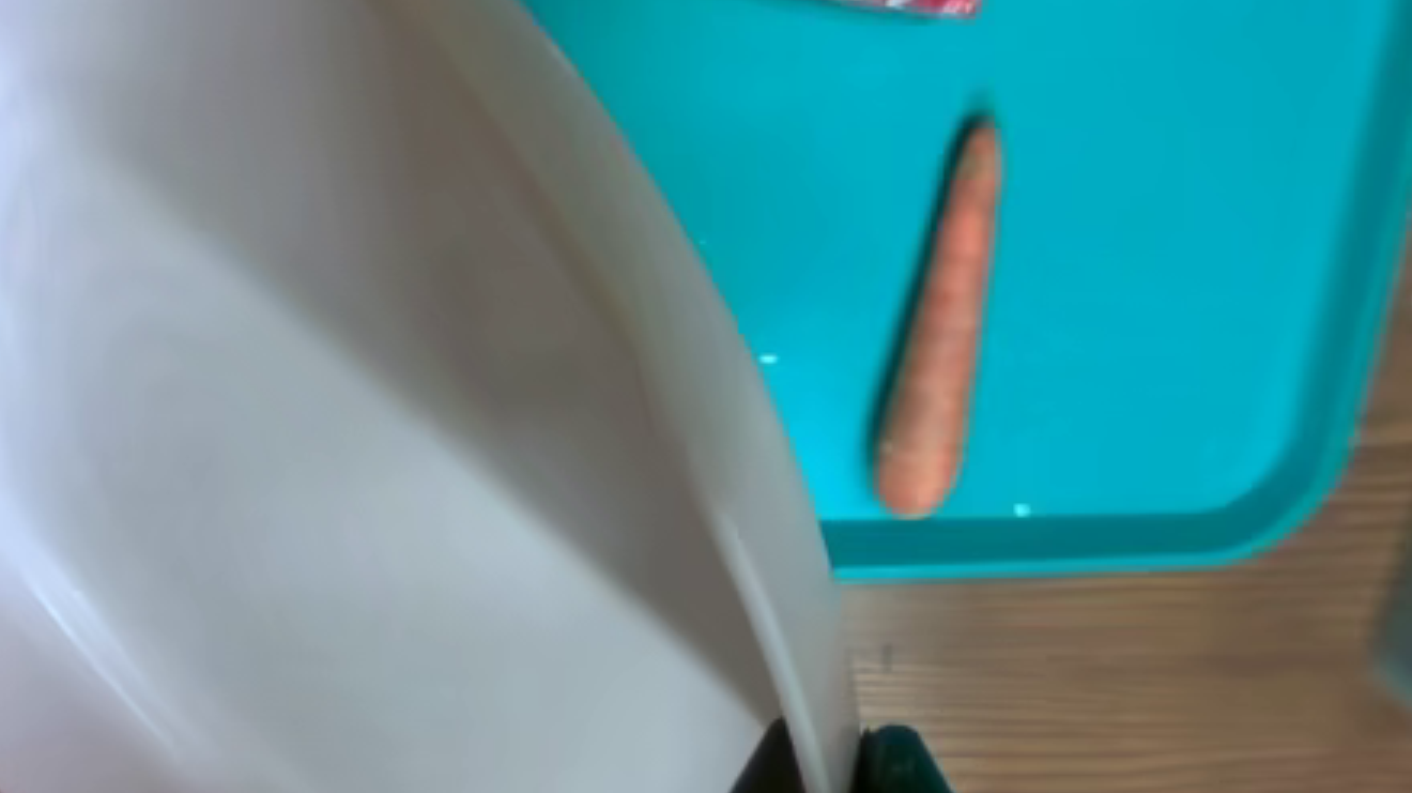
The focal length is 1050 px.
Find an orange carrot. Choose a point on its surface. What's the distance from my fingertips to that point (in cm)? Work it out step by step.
Where the fingertips would meet: at (833, 771), depth ≈ 9.5 cm
Orange carrot: at (922, 431), depth ≈ 33.5 cm
Ahead = object depth − fingertip depth = 33.5 − 9.5 = 24.0 cm
Right of the fingertips ≈ 2.6 cm
Down from the fingertips ≈ -2.4 cm
Straight-line distance = √(ahead² + right² + down²) = √(24.0² + 2.6² + (-2.4)²) = 24.3 cm
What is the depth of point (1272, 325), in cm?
37.0
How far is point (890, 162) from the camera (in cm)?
32.2
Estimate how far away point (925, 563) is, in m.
0.370
